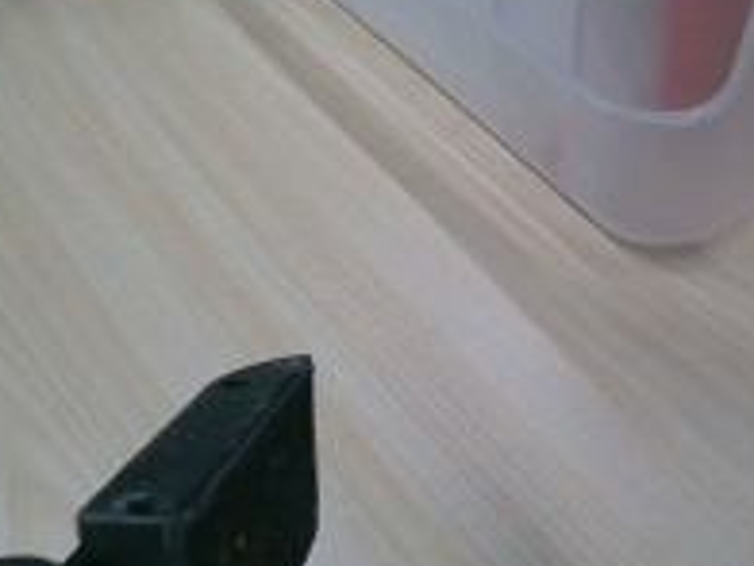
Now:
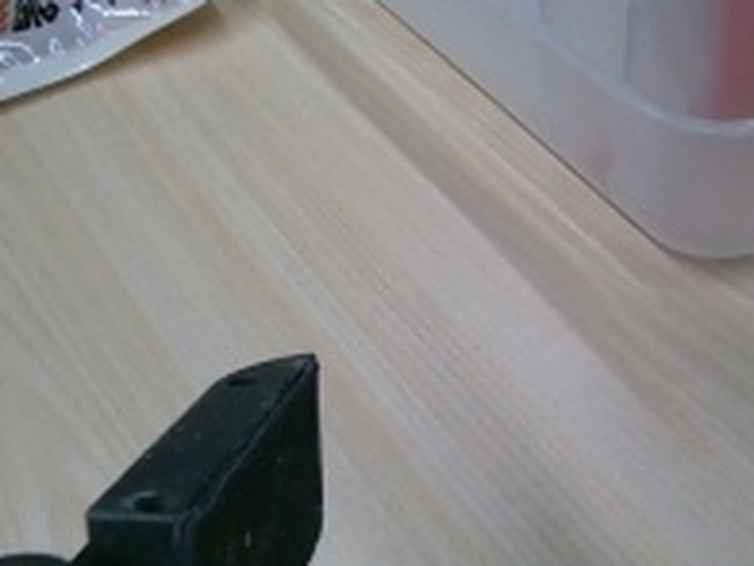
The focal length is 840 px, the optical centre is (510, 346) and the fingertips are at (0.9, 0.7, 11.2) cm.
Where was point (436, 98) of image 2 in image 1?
[393, 94]
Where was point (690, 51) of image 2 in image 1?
[635, 46]
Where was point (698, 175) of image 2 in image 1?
[644, 164]
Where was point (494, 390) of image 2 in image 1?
[451, 373]
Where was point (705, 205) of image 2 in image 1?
[652, 194]
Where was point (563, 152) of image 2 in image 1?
[516, 145]
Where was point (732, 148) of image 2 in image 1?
[676, 137]
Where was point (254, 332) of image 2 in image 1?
[213, 318]
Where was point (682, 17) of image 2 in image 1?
[628, 14]
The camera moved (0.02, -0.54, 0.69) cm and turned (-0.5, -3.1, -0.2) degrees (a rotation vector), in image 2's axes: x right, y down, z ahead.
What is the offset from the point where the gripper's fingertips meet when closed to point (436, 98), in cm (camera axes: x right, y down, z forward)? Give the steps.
Match in image 1: (393, 94)
Lens distortion: small
Corrected for the turn = (393, 94) rotated by (0.5, 3.1, 0.2) degrees = (440, 87)
Parallax in y = 87 - 98 = -11 px
Pixels from centre = 87 - 346 = -259 px
Depth = (focal length · move down - pixels from centre · move ahead) / parallax = (840 · (-0.54) - (-259) · 0.69) / (-11) = (-453.6 - (-178.71)) / (-11) = -274.89 / (-11) = 25.0 cm
Right of the camera = (x - centre x) · depth / focal length = (436 - 510) · 25.0 / 840 = -2.2 cm
Down from the camera = (y - centre y) · depth / focal length = (98 - 346) · 25.0 / 840 = -7.4 cm
From the fingertips = (right, down, depth) - fingertips = (-2.2, -7.4, 25.0) - (0.9, 0.7, 11.2) = (-3.1, -8.1, 13.8) cm
Between the fingers? no
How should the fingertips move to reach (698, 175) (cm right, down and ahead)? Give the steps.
Match in image 1: (644, 164)
Lens distortion: small
Corrected for the turn = (644, 164) rotated by (0.5, 3.1, 0.2) degrees = (692, 155)
Parallax in y = 155 - 175 = -20 px
Pixels from centre = 155 - 346 = -191 px
Depth = (focal length · move down - pixels from centre · move ahead) / parallax = (840 · (-0.54) - (-191) · 0.69) / (-20) = (-453.6 - (-131.79)) / (-20) = -321.81 / (-20) = 16.1 cm
Right of the camera = (x - centre x) · depth / focal length = (698 - 510) · 16.1 / 840 = 3.6 cm
Down from the camera = (y - centre y) · depth / focal length = (175 - 346) · 16.1 / 840 = -3.3 cm
From the fingertips = (right, down, depth) - fingertips = (3.6, -3.3, 16.1) - (0.9, 0.7, 11.2) = (2.7, -4.0, 4.9) cm
Between the fingers? no
